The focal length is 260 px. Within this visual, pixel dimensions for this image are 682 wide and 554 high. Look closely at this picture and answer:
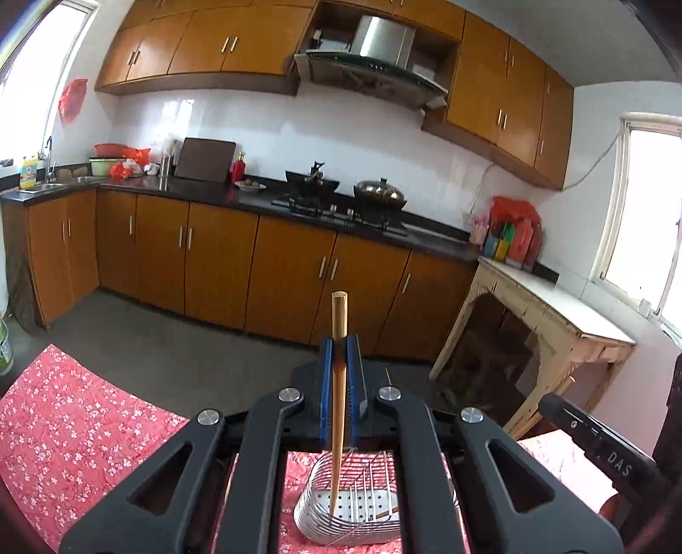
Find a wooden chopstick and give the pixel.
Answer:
(339, 383)

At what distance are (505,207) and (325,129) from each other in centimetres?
138.8

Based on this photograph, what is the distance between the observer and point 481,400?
113.7 centimetres

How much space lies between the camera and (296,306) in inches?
52.99

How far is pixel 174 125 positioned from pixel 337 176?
4.275 feet

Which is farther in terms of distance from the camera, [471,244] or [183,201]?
[471,244]

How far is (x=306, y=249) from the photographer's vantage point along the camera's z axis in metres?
1.234

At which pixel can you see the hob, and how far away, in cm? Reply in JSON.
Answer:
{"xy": [341, 204], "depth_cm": 147.3}

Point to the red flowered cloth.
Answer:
(76, 435)

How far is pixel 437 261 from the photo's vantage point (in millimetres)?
1292

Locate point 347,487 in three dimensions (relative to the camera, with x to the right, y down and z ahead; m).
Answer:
(0.009, 0.264, 0.251)

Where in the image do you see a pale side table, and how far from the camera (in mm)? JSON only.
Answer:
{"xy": [554, 311], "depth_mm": 689}

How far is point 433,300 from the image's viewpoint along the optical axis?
137.9 cm

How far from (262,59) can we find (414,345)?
188.1cm

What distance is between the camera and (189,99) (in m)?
1.353

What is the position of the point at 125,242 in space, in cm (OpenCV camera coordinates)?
(-124.7, -19.9, 114.3)

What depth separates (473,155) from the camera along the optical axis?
1612mm

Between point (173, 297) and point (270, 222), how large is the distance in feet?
2.439

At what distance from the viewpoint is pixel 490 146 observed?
1.297m

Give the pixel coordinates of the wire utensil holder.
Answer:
[354, 503]

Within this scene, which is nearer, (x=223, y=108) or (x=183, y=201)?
(x=183, y=201)
